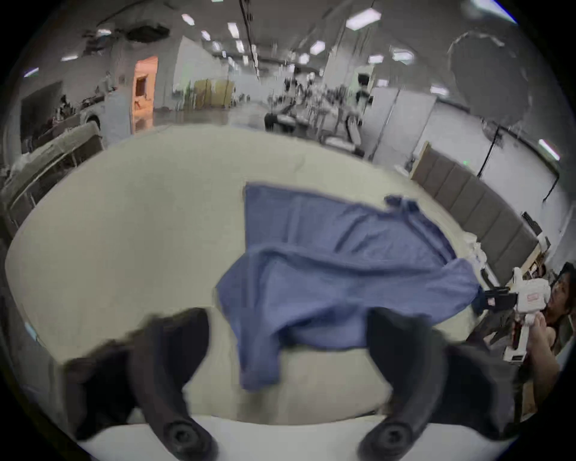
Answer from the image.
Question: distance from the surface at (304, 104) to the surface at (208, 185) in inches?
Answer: 195.7

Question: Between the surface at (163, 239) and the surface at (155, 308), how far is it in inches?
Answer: 4.3

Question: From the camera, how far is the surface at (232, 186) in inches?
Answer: 14.1

